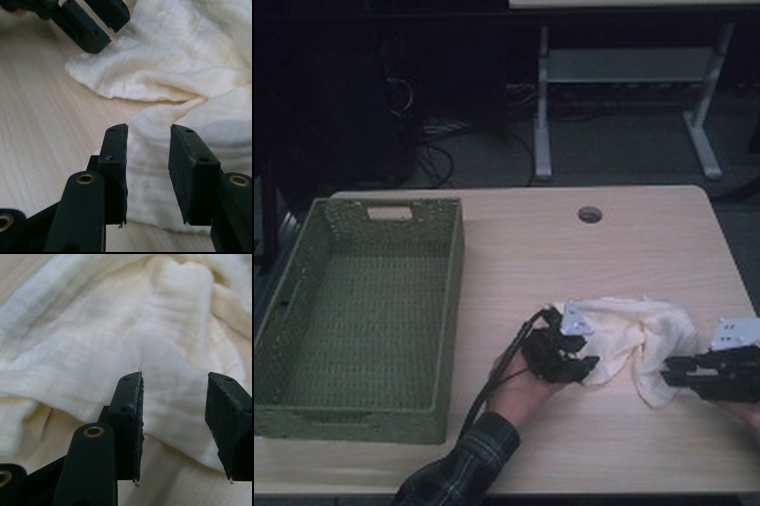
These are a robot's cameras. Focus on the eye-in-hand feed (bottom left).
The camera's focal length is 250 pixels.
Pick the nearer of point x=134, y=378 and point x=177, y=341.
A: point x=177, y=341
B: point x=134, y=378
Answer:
B
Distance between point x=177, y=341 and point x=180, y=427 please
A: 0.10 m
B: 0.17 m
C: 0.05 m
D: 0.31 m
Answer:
C
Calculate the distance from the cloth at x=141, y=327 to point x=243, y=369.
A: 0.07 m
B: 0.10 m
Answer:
A
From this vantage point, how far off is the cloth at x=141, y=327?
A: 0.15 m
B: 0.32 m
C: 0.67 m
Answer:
A
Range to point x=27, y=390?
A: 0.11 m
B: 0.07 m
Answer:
A
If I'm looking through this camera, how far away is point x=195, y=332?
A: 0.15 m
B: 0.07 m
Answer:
A
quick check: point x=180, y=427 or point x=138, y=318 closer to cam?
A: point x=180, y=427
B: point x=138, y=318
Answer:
A
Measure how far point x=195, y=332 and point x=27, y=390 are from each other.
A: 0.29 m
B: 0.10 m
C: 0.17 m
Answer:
B
